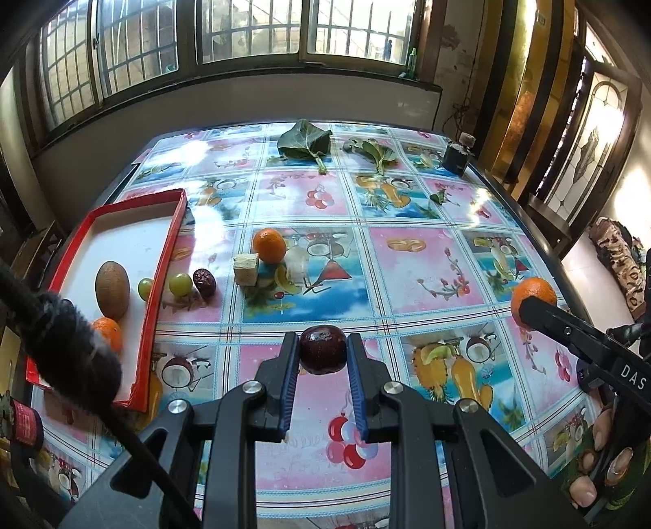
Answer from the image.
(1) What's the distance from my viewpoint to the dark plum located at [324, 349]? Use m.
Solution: 0.116
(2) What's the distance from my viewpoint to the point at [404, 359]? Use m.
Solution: 0.202
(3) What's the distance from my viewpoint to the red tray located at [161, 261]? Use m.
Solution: 0.215
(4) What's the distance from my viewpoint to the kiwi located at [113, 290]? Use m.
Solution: 0.180
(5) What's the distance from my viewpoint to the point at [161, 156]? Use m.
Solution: 0.419
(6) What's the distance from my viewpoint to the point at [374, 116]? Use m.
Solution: 1.115
